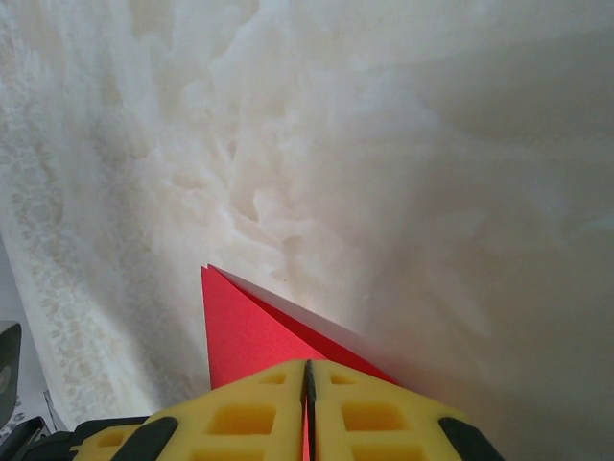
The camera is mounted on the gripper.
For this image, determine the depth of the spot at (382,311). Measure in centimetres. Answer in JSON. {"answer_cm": 9.2}
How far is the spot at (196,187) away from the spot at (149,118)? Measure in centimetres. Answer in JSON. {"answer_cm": 3.8}
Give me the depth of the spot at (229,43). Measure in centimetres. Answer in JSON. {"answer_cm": 10.5}
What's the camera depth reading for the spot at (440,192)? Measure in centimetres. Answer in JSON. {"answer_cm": 7.4}
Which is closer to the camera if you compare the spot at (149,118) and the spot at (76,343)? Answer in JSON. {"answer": "spot at (149,118)"}
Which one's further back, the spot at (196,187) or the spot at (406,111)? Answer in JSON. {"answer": "spot at (196,187)"}
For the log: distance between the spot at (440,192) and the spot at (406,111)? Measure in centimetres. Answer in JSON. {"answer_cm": 1.7}
